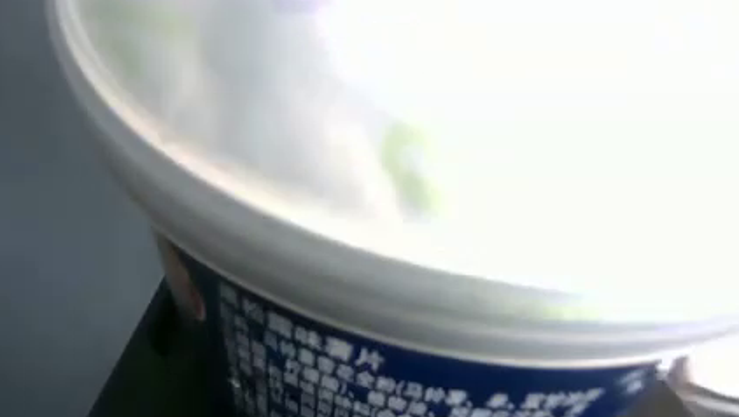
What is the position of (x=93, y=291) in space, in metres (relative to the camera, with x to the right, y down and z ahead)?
(-0.116, 0.035, 0.232)

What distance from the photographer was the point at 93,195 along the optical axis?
25.7 cm

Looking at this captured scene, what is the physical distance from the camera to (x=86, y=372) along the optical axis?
0.703 feet

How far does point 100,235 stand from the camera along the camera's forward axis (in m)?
0.247

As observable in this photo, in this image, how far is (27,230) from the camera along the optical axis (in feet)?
0.785

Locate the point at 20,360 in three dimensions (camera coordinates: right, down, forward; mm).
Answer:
(-134, 58, 209)

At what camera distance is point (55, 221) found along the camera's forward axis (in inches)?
9.64

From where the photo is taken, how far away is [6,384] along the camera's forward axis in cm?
20.3

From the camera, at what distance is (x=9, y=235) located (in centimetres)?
23.5

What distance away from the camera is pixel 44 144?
266 mm

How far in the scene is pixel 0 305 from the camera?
8.58 inches
